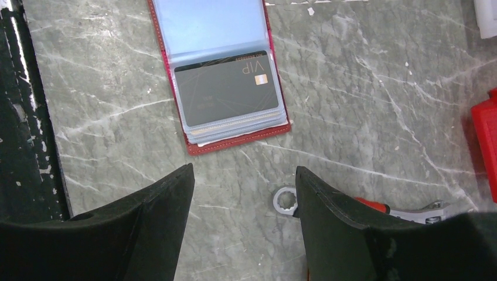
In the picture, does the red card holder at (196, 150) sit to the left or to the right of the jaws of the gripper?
Left.
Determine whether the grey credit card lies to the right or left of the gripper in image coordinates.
Left.
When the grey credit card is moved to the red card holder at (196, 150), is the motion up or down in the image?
Down.
